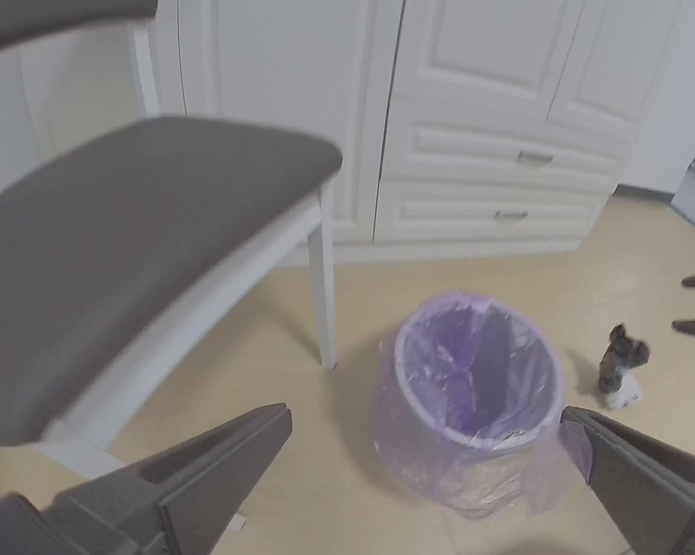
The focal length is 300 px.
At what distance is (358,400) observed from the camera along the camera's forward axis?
55.6cm

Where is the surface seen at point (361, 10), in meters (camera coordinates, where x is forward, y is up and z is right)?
(0.416, 0.465, -0.003)

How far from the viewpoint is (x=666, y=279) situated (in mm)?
798

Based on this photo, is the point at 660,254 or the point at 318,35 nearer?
the point at 318,35

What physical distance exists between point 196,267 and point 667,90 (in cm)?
220.0

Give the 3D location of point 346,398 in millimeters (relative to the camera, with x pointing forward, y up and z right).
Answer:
(561, -230, -9)

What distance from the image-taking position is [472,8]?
404 millimetres

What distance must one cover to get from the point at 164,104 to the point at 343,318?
1.919 feet

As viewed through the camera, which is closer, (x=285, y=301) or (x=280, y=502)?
(x=280, y=502)

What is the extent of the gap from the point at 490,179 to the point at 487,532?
0.757 metres

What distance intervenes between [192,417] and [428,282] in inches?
24.85

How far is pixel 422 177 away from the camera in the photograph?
663mm

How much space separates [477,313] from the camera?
413 mm

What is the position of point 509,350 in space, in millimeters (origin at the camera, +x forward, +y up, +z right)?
(384, -109, 229)

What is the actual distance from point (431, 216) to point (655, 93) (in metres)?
0.795

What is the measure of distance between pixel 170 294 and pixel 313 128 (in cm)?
50.0

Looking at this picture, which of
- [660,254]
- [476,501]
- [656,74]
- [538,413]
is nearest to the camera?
[476,501]

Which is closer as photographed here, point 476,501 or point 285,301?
point 476,501

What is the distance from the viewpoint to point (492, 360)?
400mm

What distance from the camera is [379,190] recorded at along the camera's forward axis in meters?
0.680

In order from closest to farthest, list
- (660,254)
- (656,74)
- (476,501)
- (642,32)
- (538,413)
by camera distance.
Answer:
1. (476,501)
2. (538,413)
3. (642,32)
4. (656,74)
5. (660,254)

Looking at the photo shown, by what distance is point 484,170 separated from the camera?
65.4cm

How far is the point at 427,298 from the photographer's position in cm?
75.3
